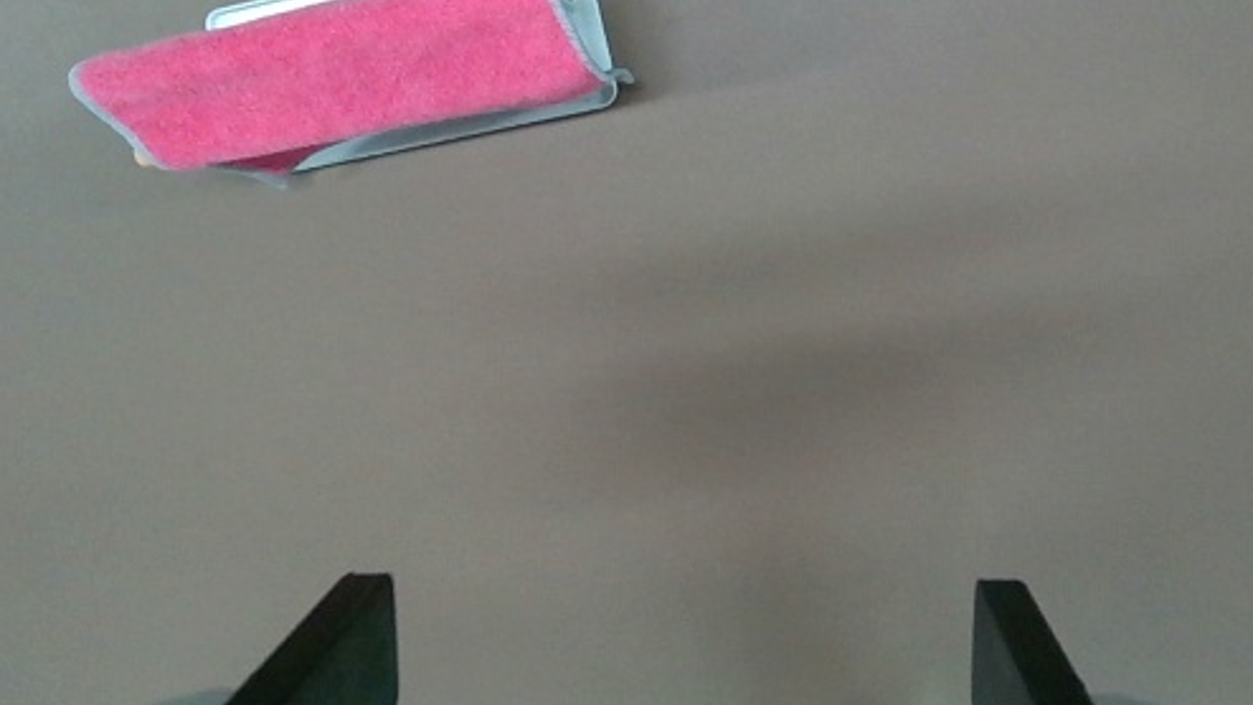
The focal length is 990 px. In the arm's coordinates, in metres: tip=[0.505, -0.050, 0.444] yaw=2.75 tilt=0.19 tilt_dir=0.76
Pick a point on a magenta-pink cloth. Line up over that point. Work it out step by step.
Magenta-pink cloth: at (254, 95)
Going straight down, the gripper lands at: (791, 138)
Offset right in the image: about -0.262 m
Offset up in the image: about 0.044 m
Image right, in the arm's axes = (cos(yaw), sin(yaw)) = (cos(2.75), sin(2.75)) = (-0.924, 0.382)
Image up, in the arm's axes = (-sin(yaw), cos(yaw)) = (-0.382, -0.924)
Move = offset right * image right + offset up * image up = -0.262 * (-0.924, 0.382) + 0.044 * (-0.382, -0.924) = (0.225, -0.141) m
Goal = tip + move = (0.505, -0.050) + (0.225, -0.141) = (0.730, -0.191) m
Distance to move = sqrt(0.225^2 + (-0.141)^2) = 0.266 m
Lined up to begin with (within 0.02 m)? 0.266 >= 0.02, so no
